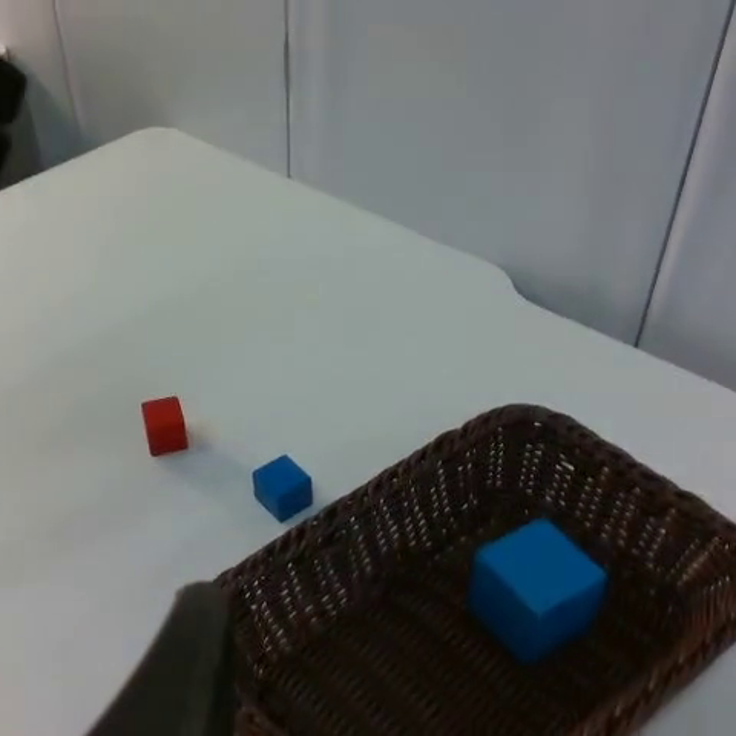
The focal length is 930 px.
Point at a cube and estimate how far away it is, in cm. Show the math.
Location: (537, 586)
Edges: (490, 543), (580, 633)
Span in pixels = sqrt((580 - 490)^2 + (633 - 543)^2) = 127 px
Actual span: about 7.1 cm
Distance from the camera = focal length * actual span / span in pixels = 930 * 7.1 / 127 = 52.0 cm
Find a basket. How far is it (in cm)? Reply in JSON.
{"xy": [368, 514], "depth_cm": 55.5}
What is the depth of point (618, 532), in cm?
57.8
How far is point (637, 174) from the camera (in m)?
0.72
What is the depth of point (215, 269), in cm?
88.0
